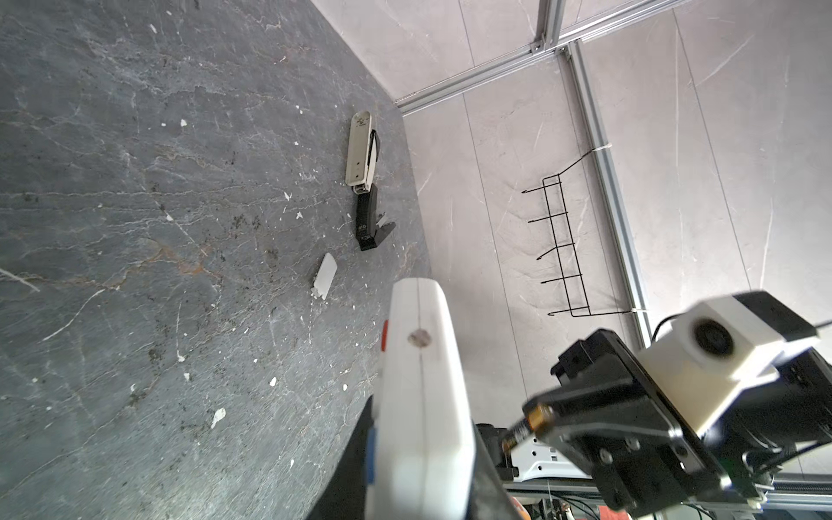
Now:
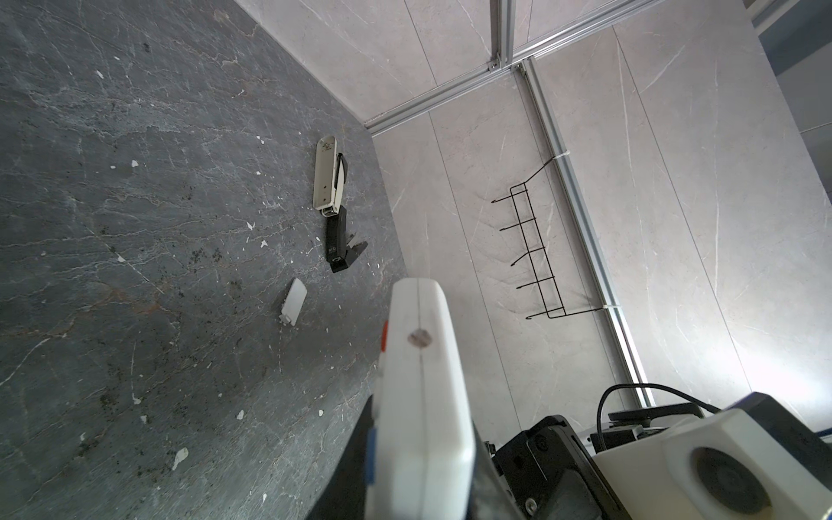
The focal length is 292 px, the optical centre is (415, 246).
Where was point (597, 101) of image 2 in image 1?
[647, 92]
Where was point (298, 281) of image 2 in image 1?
[329, 256]
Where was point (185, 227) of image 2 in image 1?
[227, 191]
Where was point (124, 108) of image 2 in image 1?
[174, 66]
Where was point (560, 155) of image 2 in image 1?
[601, 147]
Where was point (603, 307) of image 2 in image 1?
[632, 310]
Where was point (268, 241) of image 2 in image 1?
[303, 213]
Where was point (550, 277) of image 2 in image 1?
[577, 275]
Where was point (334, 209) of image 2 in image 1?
[366, 187]
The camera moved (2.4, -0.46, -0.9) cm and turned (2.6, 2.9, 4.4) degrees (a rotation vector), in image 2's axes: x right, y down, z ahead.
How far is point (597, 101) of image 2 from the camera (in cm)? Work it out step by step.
Match in image 1: (647, 92)
Lens distortion: small, but non-square pixels can throw off triangulation
Estimated depth ≈ 74.9 cm
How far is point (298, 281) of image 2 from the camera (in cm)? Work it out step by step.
Match in image 1: (329, 256)
Lens distortion: small
With the camera's turn undone = (329, 256) rotated by (-2.6, -2.9, -4.4) degrees = (314, 277)
Disparity in x = 314 - 298 = 16 px
Pixels from centre = 314 - 415 = -101 px
Depth = (focal length × move right - pixels from centre × move ahead) / disparity = (292 × 2.4 - (-101) × (-0.9)) / 16 = (700.8 - 90.9) / 16 = 609.9 / 16 = 38.1 cm
